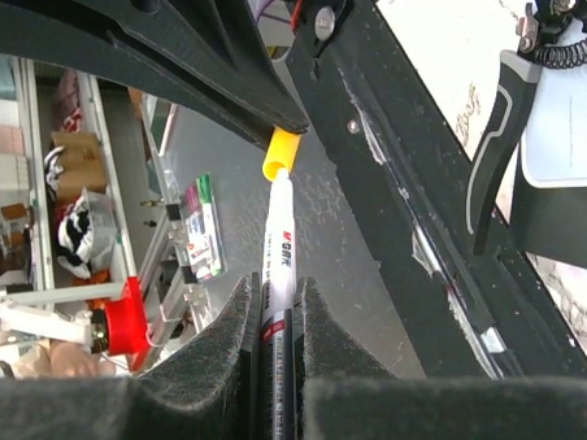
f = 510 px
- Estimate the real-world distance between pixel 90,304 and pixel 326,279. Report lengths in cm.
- 180.8 cm
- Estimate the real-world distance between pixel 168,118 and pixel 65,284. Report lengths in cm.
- 143.0 cm
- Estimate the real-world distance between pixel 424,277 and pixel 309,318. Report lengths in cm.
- 28.6 cm
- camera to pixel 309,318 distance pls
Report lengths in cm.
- 10.3 cm
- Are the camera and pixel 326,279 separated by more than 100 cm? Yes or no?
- No
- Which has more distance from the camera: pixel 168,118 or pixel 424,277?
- Pixel 168,118
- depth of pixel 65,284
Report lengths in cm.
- 205.6 cm
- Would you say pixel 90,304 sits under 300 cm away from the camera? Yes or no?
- Yes
